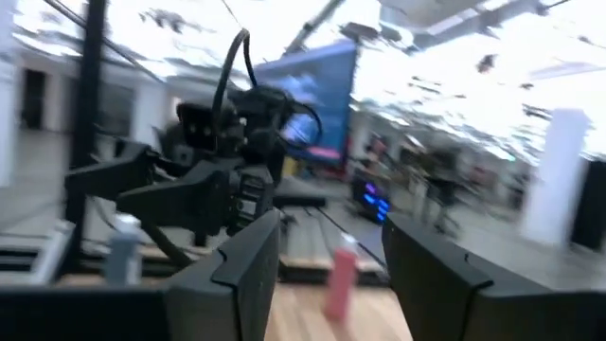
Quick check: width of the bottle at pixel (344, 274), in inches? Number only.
2.0
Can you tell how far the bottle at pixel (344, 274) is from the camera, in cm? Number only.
60.1
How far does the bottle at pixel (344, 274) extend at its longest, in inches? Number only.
6.8
